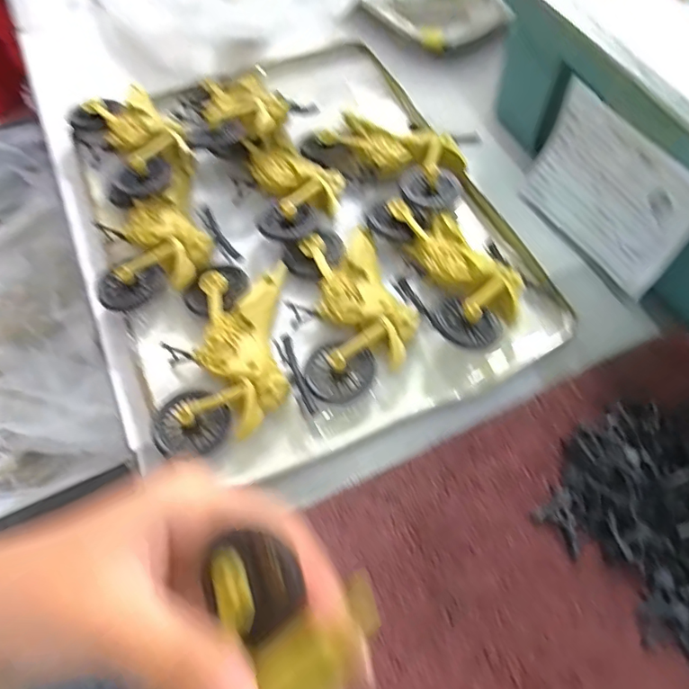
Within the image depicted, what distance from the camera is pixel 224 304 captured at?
0.947ft

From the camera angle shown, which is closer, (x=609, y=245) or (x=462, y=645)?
(x=462, y=645)

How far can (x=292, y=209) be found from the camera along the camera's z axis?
1.000 ft

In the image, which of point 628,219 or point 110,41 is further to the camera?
point 110,41

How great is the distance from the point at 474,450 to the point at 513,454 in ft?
0.066

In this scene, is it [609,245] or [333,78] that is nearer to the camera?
[609,245]

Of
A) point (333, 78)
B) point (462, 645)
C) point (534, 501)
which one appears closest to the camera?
point (462, 645)

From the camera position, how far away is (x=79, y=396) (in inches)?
16.14

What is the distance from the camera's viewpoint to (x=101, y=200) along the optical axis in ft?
1.118

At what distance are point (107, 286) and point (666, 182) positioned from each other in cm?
30.7

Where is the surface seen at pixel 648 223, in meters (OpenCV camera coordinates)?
(0.166, -0.066, 0.274)

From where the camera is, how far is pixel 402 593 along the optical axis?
23.4 centimetres

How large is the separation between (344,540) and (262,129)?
0.801ft

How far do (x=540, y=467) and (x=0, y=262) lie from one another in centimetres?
48.8

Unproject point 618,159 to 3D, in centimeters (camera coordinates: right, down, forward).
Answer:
(15.2, -10.3, 27.9)

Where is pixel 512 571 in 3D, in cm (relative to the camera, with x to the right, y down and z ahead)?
(7.9, 10.7, 23.6)

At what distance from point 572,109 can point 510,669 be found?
0.973 feet

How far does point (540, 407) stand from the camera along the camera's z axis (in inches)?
10.77

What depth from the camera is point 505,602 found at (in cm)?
23.0

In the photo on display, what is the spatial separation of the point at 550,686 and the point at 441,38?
16.58 inches

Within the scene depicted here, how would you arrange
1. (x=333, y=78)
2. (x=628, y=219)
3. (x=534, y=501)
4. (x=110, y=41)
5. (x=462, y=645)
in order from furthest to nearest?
(x=110, y=41)
(x=333, y=78)
(x=628, y=219)
(x=534, y=501)
(x=462, y=645)

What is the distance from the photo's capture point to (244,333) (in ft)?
0.900

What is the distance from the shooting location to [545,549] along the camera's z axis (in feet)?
0.784
